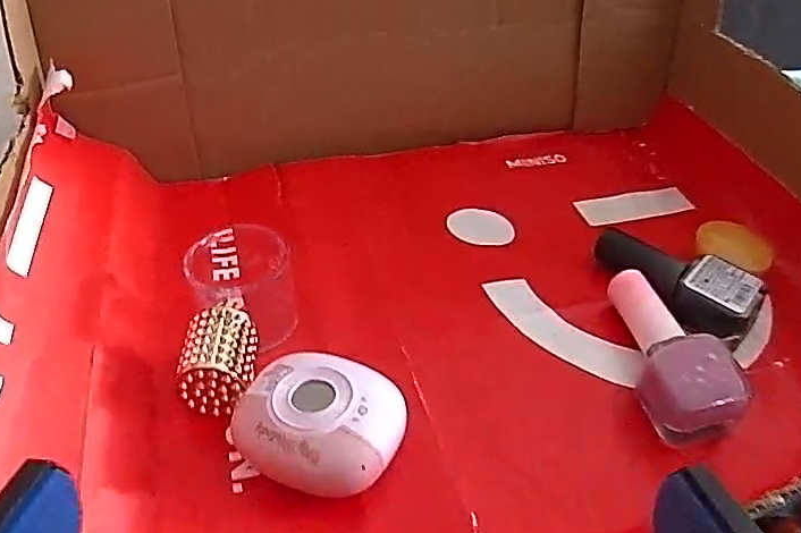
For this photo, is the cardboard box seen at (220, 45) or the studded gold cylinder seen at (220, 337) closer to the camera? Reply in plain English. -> For the cardboard box seen at (220, 45) versus the studded gold cylinder seen at (220, 337), closer to the camera is the studded gold cylinder.
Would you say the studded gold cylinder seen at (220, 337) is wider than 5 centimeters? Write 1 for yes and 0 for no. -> 0
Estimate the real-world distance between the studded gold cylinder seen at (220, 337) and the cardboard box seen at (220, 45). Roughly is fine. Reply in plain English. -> The segment joining the studded gold cylinder seen at (220, 337) and the cardboard box seen at (220, 45) has a length of 16 centimeters.
